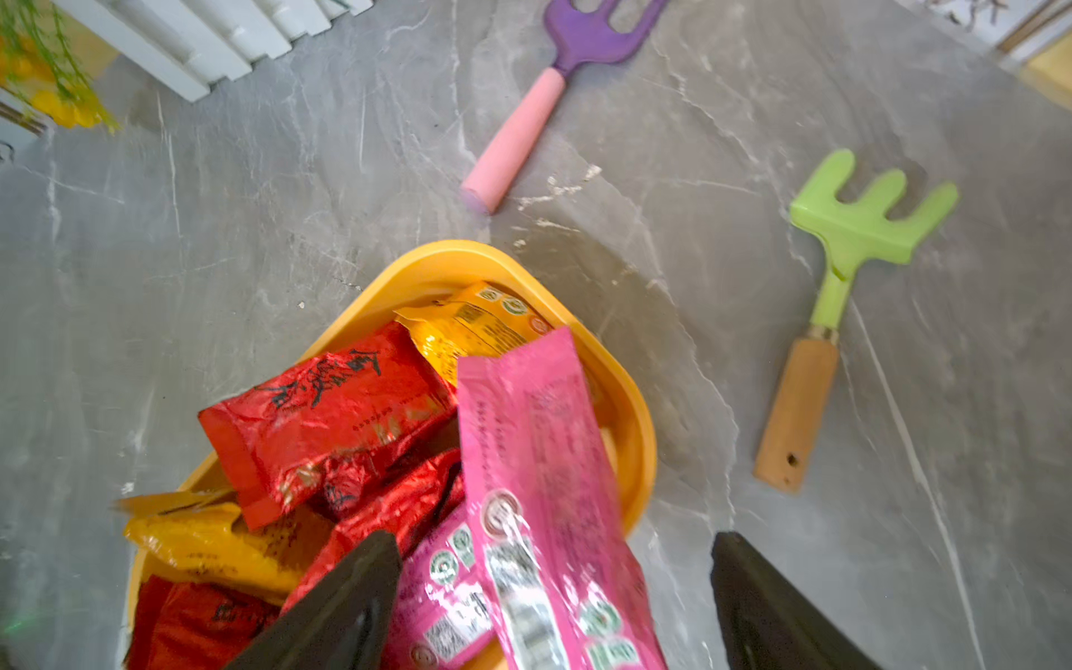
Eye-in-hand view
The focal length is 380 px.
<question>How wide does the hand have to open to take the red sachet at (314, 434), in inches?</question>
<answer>I'd estimate 2.5 inches.</answer>
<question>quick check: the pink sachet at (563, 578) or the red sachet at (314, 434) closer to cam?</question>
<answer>Looks like the pink sachet.</answer>
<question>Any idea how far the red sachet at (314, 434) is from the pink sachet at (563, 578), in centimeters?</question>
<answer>Estimated: 11.9 centimeters.</answer>
